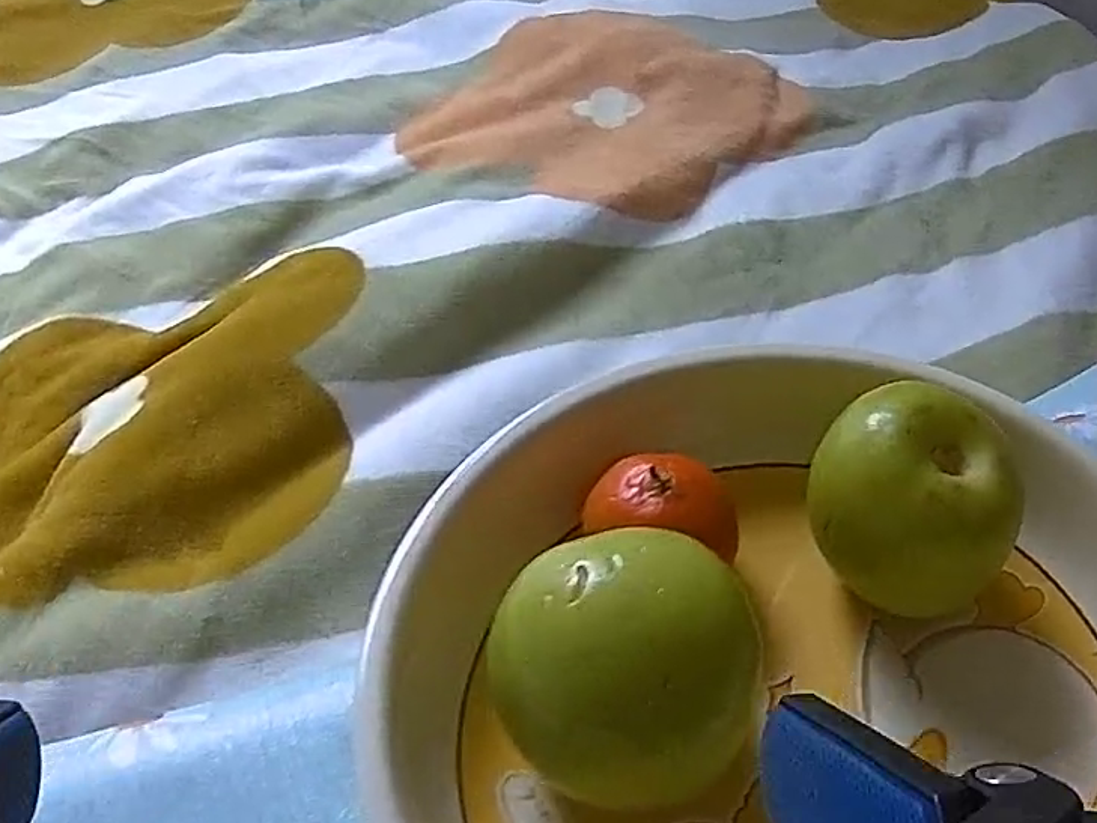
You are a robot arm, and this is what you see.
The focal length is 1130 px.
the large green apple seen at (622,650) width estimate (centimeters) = 5.2
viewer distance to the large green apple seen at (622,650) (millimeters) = 198
